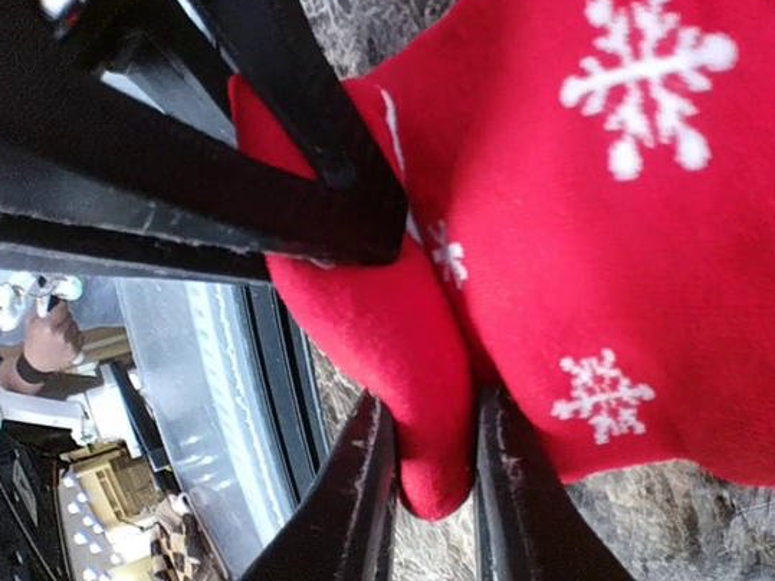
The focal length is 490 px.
(1) The soft red knit sock at 647,128 is to the right of the end effector, true? Answer in JSON.
Solution: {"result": true}
